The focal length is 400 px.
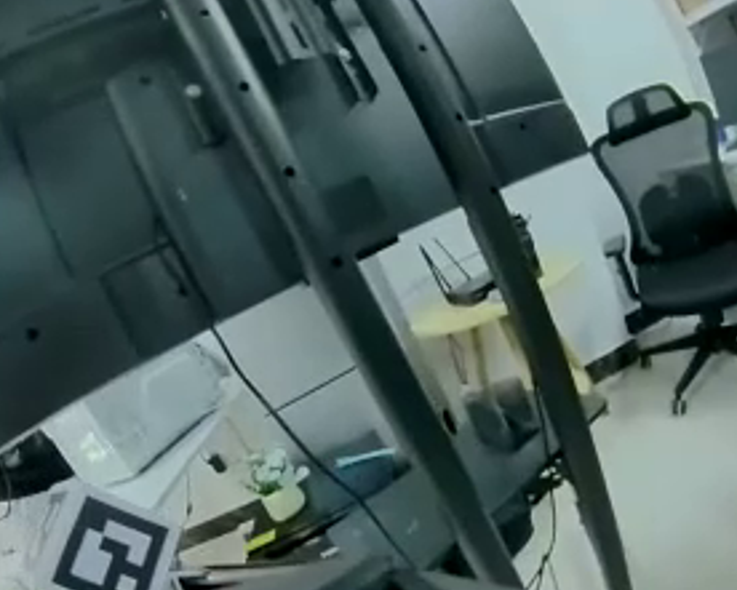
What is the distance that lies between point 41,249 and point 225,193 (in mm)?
211

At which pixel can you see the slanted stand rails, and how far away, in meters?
(337,268), 0.369 meters

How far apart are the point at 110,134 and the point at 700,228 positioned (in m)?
1.904

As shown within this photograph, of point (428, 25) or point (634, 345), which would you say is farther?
point (634, 345)

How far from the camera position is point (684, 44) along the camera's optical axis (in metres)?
1.707

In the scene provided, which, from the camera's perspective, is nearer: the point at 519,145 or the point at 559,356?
the point at 559,356

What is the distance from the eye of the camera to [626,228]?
1665 millimetres

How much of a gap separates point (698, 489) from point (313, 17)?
4.678 ft

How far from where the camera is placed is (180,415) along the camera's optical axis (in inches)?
45.20

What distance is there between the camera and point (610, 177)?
157.5 centimetres

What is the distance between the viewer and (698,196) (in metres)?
1.354

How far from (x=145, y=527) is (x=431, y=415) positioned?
0.281 m

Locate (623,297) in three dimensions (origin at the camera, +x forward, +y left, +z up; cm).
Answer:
(168.4, -118.5, 1.4)

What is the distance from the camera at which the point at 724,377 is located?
48.47 inches

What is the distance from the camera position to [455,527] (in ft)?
1.337

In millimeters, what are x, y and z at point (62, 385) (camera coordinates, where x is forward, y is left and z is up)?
(345, 307, -82)

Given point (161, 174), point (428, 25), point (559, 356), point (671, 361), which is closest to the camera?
point (161, 174)

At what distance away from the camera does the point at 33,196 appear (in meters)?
0.376

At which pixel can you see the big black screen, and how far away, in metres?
[73, 182], 0.394 metres
